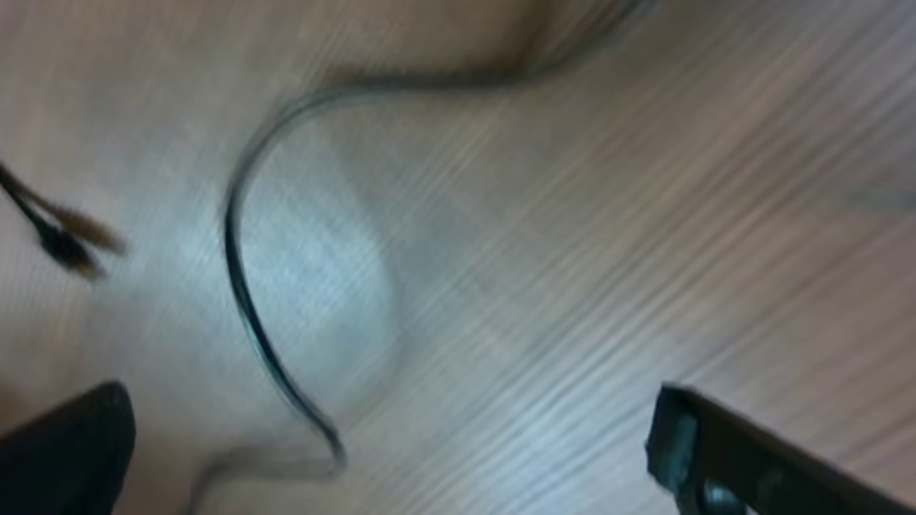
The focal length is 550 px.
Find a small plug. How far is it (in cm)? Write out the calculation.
Location: (66, 251)
Endpoints: (42, 226), (94, 278)
Span in the image = √((94 - 42)² + (278 - 226)²) = 74 px
Actual span ≈ 2.5 cm
Distance = focal length × actual span / span in the image = 550 × 2.5 / 74 = 18.6 cm
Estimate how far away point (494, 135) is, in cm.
12.9
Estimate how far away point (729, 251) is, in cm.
12.5
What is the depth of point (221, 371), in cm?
18.6
